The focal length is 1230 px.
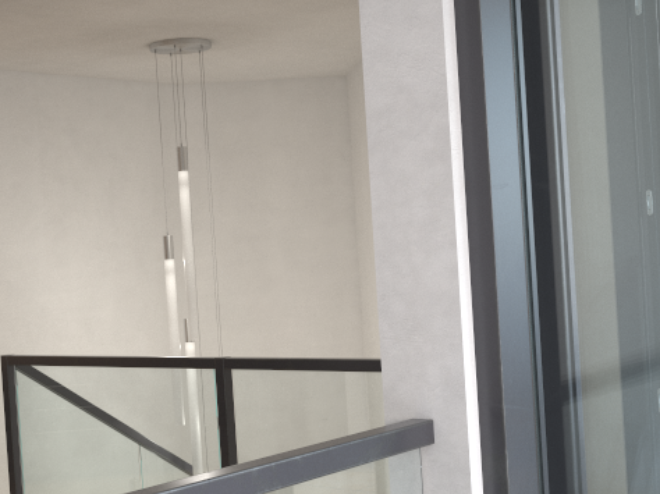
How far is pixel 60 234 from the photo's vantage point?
26.1 ft

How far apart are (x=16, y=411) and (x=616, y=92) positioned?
4.67 metres

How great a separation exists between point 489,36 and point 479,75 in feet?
0.27

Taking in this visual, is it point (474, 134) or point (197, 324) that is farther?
point (197, 324)

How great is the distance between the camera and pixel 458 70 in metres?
2.51

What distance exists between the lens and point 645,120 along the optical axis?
7.90ft

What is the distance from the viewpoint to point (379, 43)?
2.57 metres

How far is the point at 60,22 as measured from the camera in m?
6.30

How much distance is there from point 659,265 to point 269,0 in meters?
4.06

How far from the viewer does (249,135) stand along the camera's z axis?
29.4ft

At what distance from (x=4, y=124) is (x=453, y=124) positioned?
566cm

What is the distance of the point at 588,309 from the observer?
2.49m

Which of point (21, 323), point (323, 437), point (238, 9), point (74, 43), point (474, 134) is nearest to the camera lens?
point (474, 134)

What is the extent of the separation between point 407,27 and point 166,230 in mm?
6351

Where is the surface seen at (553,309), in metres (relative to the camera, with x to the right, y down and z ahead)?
(0.45, 0.13, 2.54)

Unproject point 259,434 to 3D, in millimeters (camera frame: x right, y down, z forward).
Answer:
(-307, 820, 5355)

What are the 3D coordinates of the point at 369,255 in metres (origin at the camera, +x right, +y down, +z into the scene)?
(0.27, 0.06, 8.53)

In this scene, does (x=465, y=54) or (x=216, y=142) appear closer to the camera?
(x=465, y=54)

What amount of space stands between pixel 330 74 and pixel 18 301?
111 inches

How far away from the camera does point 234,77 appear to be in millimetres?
8720

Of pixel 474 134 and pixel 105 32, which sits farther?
pixel 105 32

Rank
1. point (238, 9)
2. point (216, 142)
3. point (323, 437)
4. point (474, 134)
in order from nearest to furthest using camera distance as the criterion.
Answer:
1. point (474, 134)
2. point (323, 437)
3. point (238, 9)
4. point (216, 142)

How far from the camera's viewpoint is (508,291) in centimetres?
251
